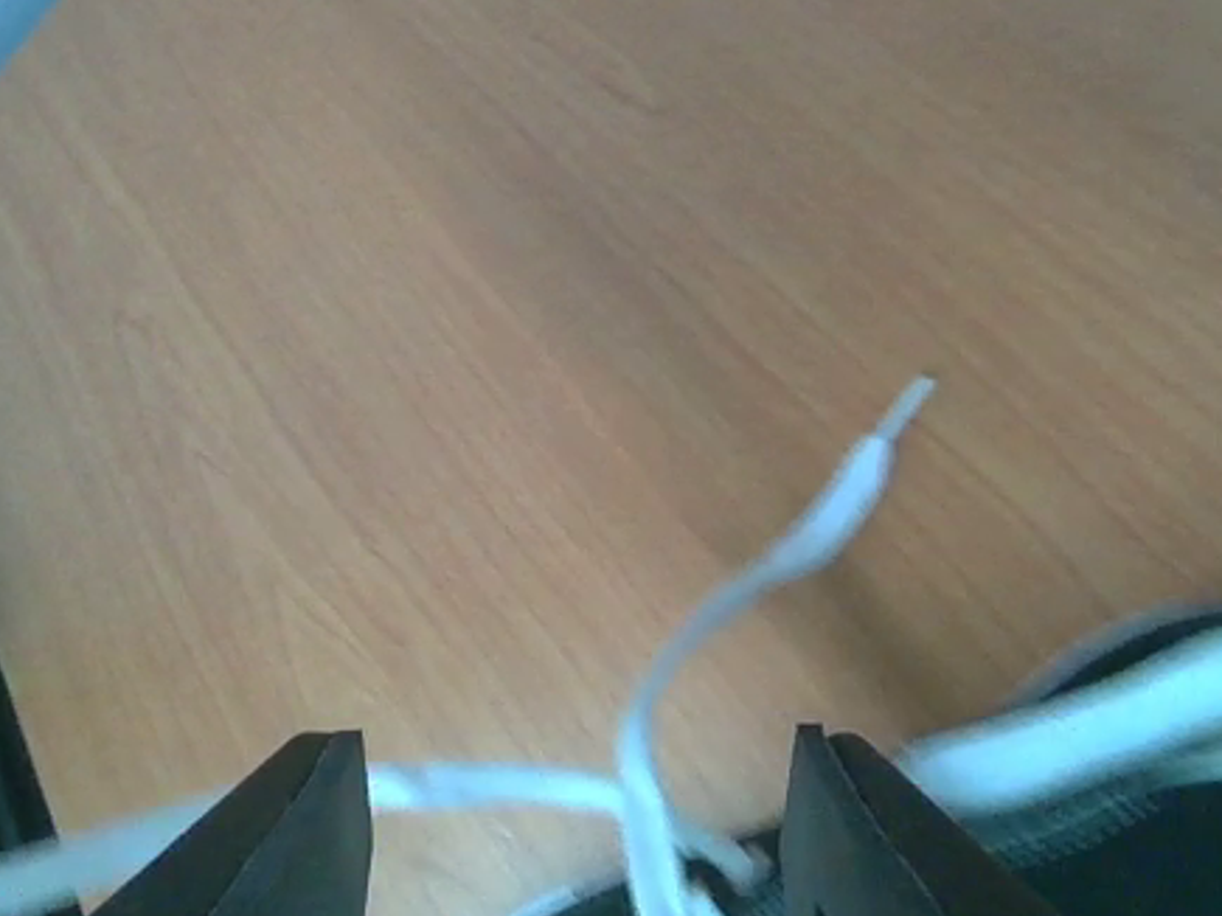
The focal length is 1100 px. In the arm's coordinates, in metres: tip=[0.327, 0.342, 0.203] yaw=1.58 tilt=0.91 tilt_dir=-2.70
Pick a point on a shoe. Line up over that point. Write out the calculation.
Shoe: at (1214, 782)
Spot straight below the gripper: (968, 797)
Offset right in the picture ≈ 0.050 m
Offset up in the picture ≈ 0.003 m
Picture right, in the arm's axes = (cos(yaw), sin(yaw)) = (cos(1.58), sin(1.58)) = (-0.009, 1.000)
Picture up, in the arm's axes = (-sin(yaw), cos(yaw)) = (-1.000, -0.009)
Move = offset right × picture right + offset up × picture up = 0.050 × (-0.009, 1.000) + 0.003 × (-1.000, -0.009) = (-0.003, 0.050) m
Target = tip + move = (0.327, 0.342) + (-0.003, 0.050) = (0.324, 0.392) m
Distance to move = √((-0.003)² + 0.050²) = 0.050 m
Lined up to begin with (within 0.02 m)? 0.050 ≥ 0.02, so no
